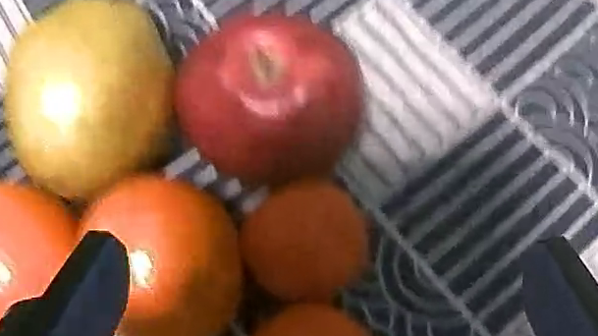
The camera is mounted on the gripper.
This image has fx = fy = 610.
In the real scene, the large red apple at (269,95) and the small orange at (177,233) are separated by 5.6cm, point to point.
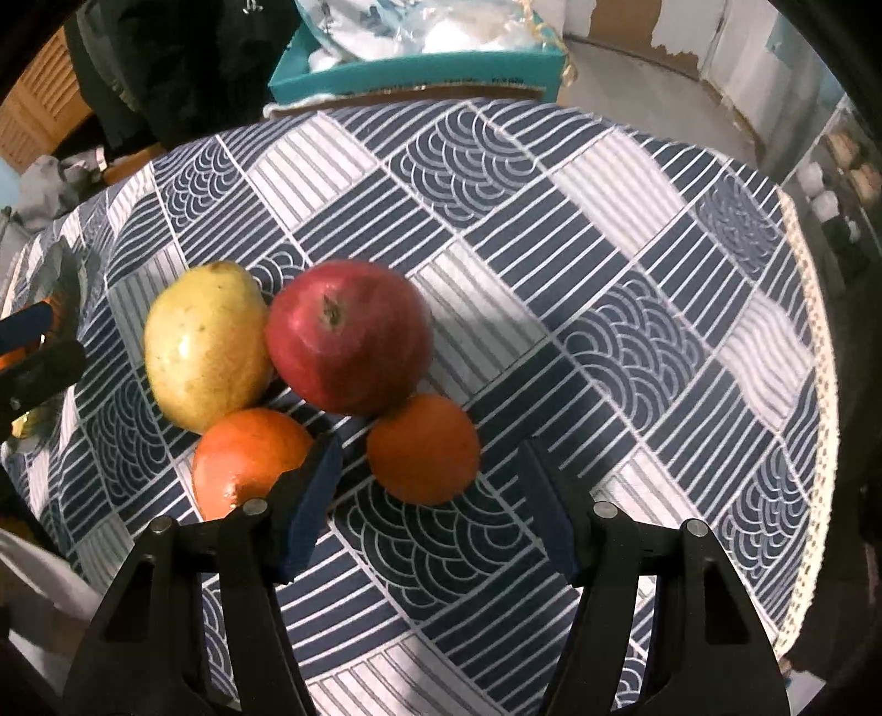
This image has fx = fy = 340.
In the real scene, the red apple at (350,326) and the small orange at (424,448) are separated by 5.1cm, point to point.
